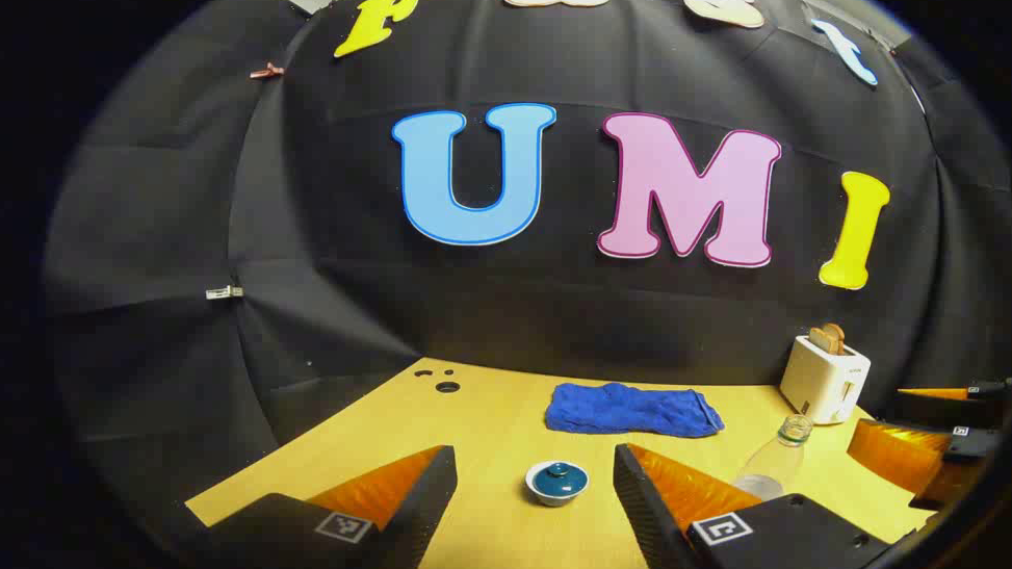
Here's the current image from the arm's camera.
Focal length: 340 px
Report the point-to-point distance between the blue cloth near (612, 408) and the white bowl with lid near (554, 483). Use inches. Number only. 11.9
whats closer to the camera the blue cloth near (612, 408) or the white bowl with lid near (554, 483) white bowl with lid
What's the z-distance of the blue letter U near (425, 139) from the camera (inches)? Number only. 22.7
